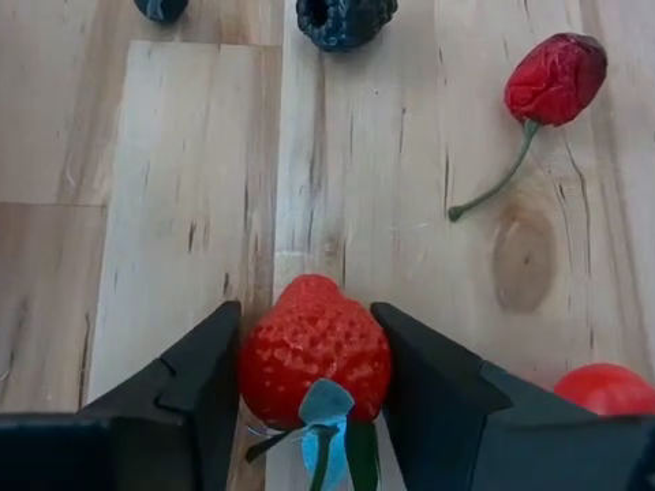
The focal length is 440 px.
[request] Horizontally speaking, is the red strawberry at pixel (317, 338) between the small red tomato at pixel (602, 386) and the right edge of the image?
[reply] No
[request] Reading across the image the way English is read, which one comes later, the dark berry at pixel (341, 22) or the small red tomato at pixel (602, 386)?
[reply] The small red tomato
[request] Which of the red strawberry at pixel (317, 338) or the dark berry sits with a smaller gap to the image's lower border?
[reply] The red strawberry
